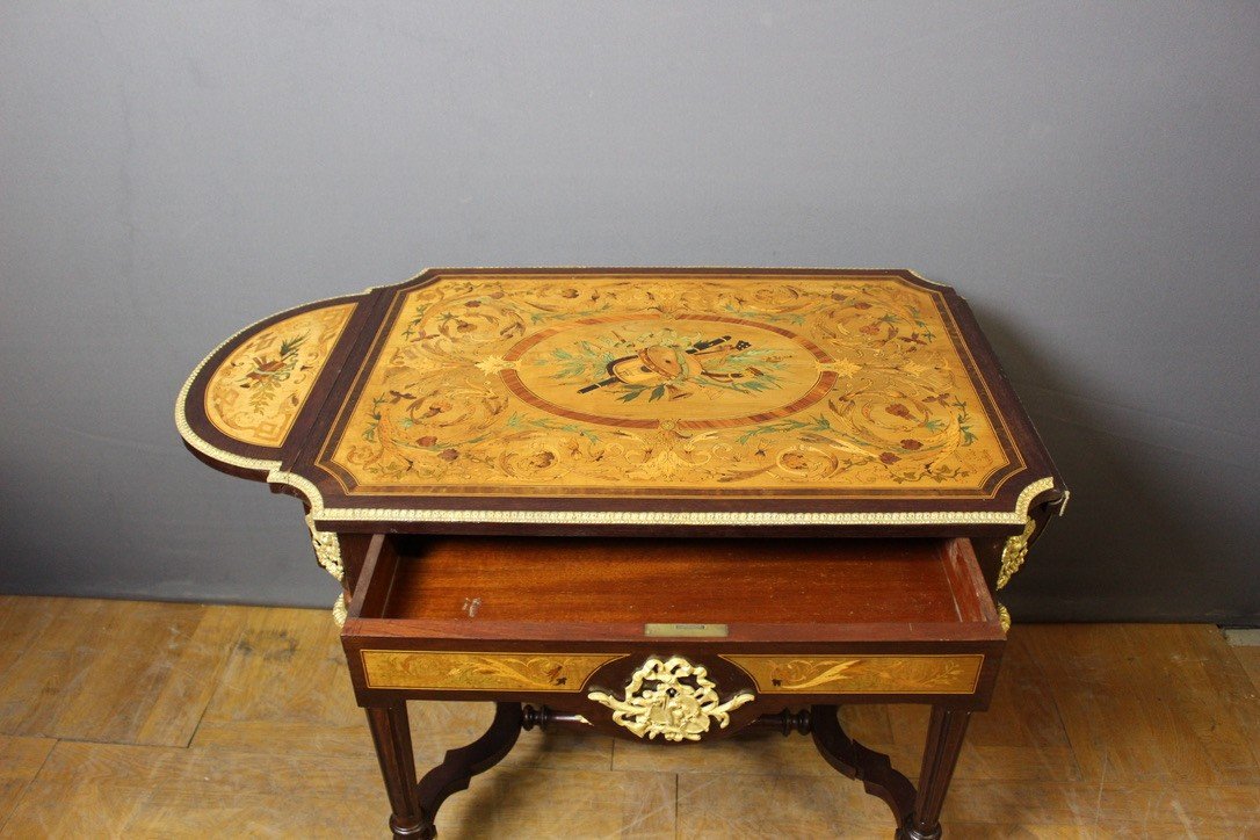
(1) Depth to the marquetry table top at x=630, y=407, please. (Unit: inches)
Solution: ~57.4 in
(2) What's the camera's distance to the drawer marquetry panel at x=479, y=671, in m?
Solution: ~1.302 m
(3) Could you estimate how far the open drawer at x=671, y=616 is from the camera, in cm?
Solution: ~137.3 cm
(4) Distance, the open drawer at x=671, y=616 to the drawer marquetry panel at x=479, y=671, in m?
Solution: ~0.185 m
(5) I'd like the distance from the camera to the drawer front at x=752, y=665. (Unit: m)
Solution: ~1.296 m
